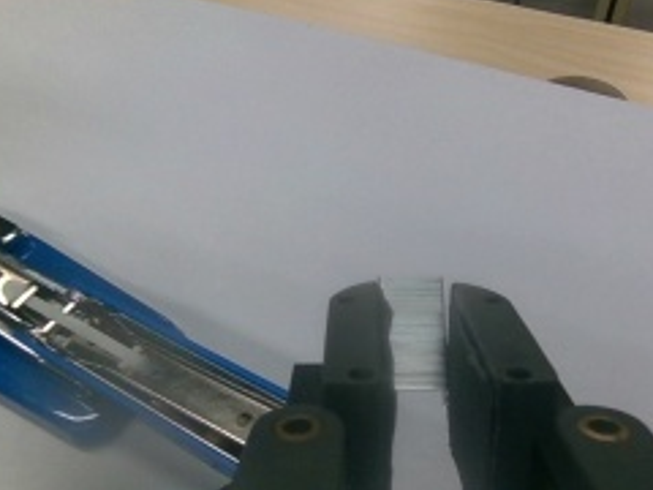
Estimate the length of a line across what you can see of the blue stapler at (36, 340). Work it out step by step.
Actual size ≈ 5.2 cm
Edges: (2, 397), (81, 267)
Size in the image = √((81 − 2)² + (397 − 267)²) = 152 px
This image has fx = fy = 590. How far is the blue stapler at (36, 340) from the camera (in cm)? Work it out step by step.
Distance = focal length × actual size / size in the image = 590 × 5.2 / 152 = 20.2 cm
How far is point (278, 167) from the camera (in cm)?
26.3
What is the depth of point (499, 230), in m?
0.233
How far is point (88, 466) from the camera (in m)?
0.184
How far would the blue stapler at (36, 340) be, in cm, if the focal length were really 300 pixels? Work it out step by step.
Distance = focal length × actual size / size in the image = 300 × 5.2 / 152 = 10.3 cm
